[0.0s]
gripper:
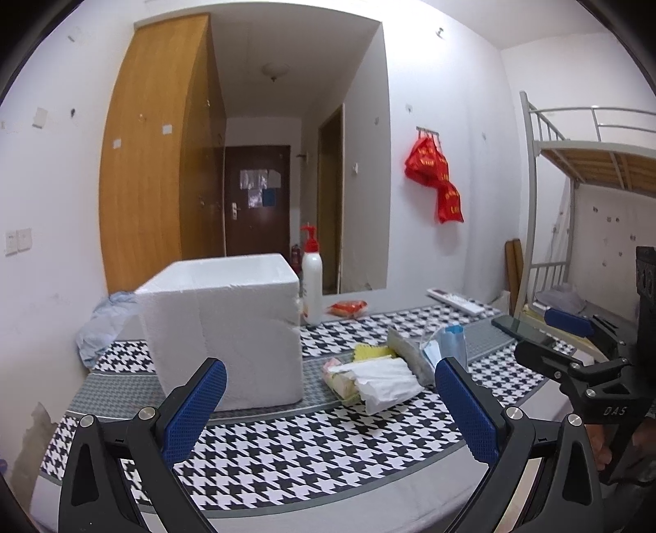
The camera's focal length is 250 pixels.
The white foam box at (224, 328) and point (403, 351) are 24.3 cm apart.
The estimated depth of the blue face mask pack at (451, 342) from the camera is 30.3 cm.
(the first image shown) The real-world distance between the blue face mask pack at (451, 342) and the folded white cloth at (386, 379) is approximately 10.8 cm.
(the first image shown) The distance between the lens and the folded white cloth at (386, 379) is 27.1 cm.
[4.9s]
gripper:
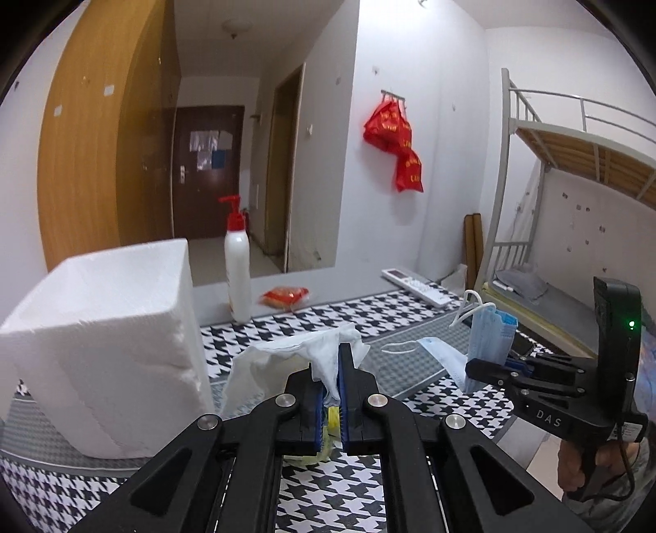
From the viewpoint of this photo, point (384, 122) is 119.1 cm away.
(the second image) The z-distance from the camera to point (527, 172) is 156.3 cm.
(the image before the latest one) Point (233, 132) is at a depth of 318.6 cm.
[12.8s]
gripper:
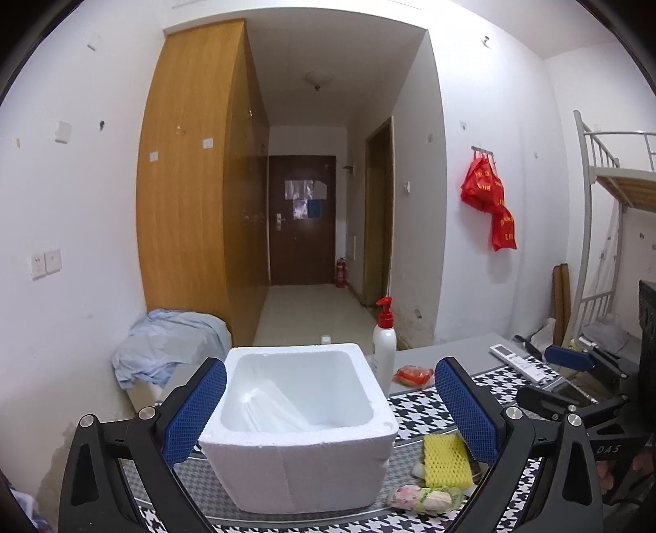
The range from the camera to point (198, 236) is 124.9 cm.
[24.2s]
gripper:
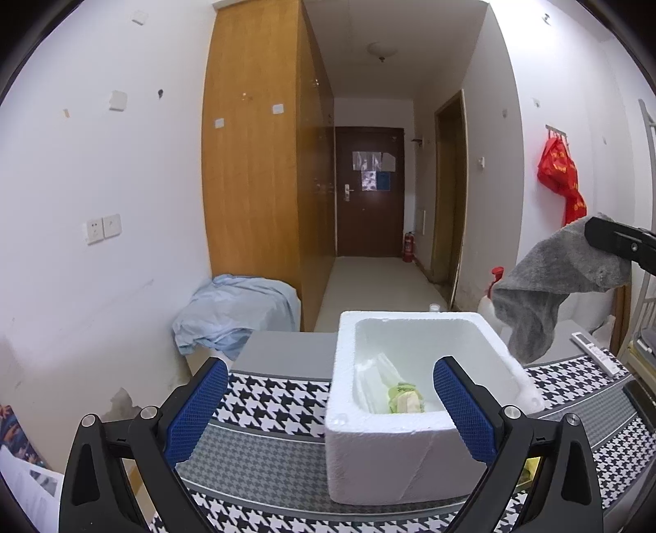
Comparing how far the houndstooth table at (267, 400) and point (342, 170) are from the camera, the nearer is the houndstooth table at (267, 400).
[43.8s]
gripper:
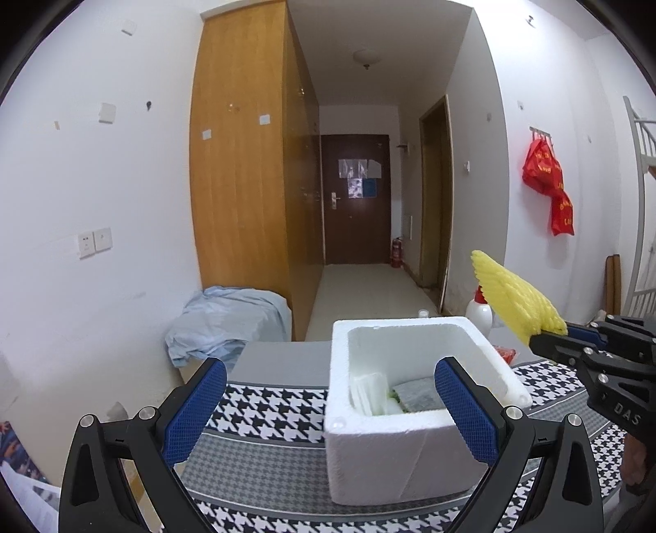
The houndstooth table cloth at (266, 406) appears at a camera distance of 37.2 cm.
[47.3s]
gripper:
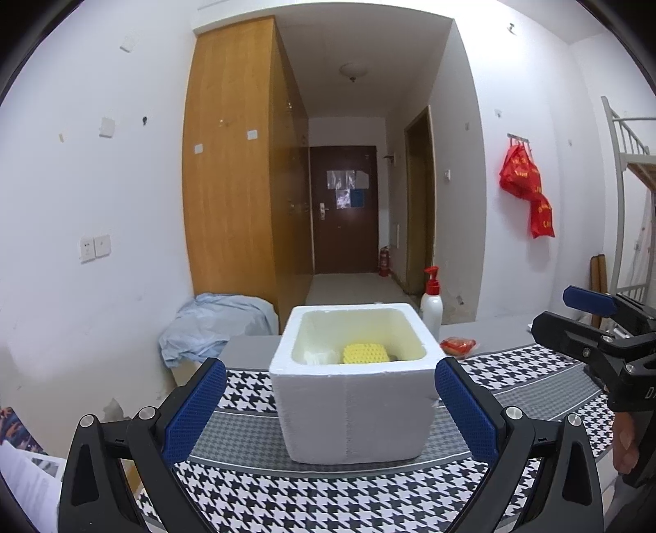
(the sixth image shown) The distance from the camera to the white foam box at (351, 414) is 23.4 cm.
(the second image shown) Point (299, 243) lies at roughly 202.2 cm from the camera.
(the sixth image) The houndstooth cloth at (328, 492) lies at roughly 22.7 cm from the camera.
